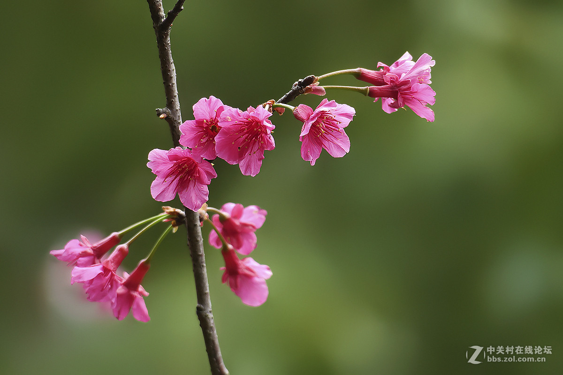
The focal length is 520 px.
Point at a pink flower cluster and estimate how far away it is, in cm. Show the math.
Location: (242, 243)
Endpoints: (231, 203), (251, 305)
Size in the image = sqrt((251 - 231)^2 + (305 - 203)^2) = 104 px
True size: about 4.2 cm
Distance = focal length * true size / size in the image = 520 * 4.2 / 104 = 21.0 cm
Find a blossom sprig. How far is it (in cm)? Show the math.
Location: (108, 267)
Endpoints: (85, 293), (180, 211)
Size in the image = sqrt((180 - 85)^2 + (293 - 211)^2) = 125 px
True size: about 4.7 cm
Distance = focal length * true size / size in the image = 520 * 4.7 / 125 = 19.6 cm
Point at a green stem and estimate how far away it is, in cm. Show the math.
Location: (351, 89)
Endpoints: (321, 86), (368, 90)
Size in the image = sqrt((368 - 321)^2 + (90 - 86)^2) = 47 px
True size: about 1.8 cm
Distance = focal length * true size / size in the image = 520 * 1.8 / 47 = 19.9 cm
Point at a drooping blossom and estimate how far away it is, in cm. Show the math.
Location: (403, 85)
Endpoints: (358, 75), (435, 92)
Size in the image = sqrt((435 - 358)^2 + (92 - 75)^2) = 79 px
True size: about 3.0 cm
Distance = focal length * true size / size in the image = 520 * 3.0 / 79 = 19.7 cm
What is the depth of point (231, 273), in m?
0.21
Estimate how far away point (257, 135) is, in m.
0.18
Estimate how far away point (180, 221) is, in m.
0.20
